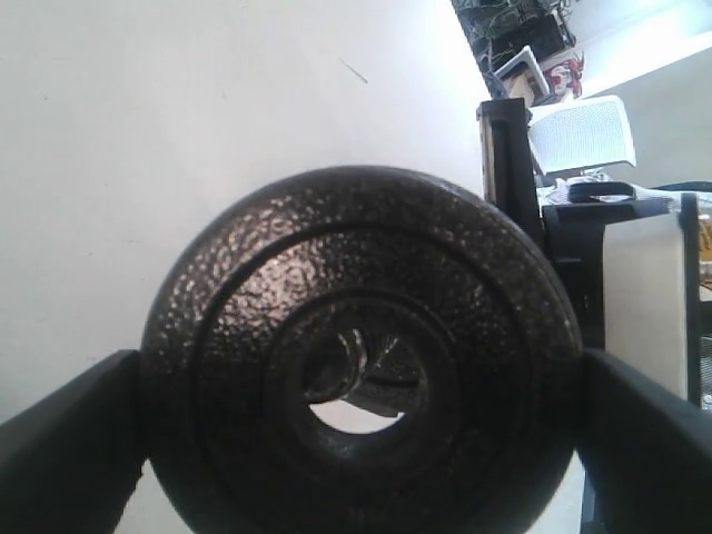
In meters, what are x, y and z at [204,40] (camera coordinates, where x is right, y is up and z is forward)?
(-0.085, 0.114, 0.312)

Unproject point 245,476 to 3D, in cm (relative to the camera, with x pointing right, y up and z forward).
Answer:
(-2.2, -4.7, 11.0)

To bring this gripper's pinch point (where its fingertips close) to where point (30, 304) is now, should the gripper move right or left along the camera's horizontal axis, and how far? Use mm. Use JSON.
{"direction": "left", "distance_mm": 121}

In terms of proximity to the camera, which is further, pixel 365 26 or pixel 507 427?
pixel 365 26

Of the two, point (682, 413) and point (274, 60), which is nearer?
point (682, 413)

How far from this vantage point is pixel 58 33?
24.9 centimetres

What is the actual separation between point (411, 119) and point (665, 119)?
3.38 m

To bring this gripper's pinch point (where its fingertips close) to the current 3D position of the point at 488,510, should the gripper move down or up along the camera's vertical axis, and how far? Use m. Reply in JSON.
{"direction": "down", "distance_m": 0.023}

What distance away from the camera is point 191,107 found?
290 millimetres

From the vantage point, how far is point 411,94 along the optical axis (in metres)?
0.51

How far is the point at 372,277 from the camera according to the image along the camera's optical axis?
0.369ft

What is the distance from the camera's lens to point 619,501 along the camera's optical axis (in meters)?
0.10

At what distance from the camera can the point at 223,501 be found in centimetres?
11.0

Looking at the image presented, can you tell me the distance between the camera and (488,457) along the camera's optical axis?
0.369ft

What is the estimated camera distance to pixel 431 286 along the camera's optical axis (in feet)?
0.37

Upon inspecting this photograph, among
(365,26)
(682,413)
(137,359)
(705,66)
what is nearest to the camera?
(682,413)

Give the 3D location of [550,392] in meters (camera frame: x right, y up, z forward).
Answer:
(0.039, -0.030, 0.111)

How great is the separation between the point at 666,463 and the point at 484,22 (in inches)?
126.54

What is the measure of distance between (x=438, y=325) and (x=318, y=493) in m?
0.04

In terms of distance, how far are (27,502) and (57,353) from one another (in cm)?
14.7

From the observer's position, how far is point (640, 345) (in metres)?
0.19

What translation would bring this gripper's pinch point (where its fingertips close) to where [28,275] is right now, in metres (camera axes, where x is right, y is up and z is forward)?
(-0.124, 0.019, 0.088)

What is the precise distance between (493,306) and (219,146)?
0.22 metres

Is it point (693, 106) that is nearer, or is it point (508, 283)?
point (508, 283)

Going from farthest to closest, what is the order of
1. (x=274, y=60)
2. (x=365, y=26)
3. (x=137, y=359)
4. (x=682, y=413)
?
(x=365, y=26) → (x=274, y=60) → (x=137, y=359) → (x=682, y=413)

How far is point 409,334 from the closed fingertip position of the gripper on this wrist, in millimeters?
18

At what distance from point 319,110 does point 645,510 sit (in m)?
0.32
